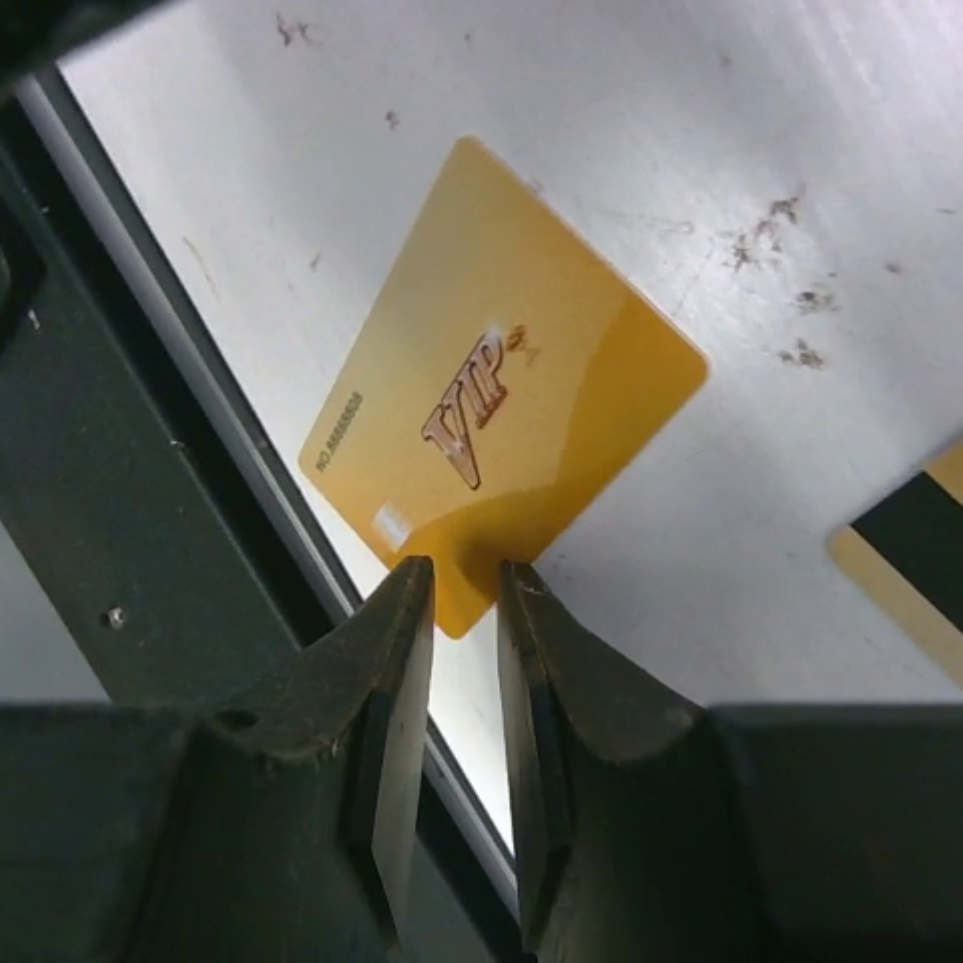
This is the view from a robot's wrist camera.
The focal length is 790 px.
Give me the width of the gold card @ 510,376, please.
5.3 cm.
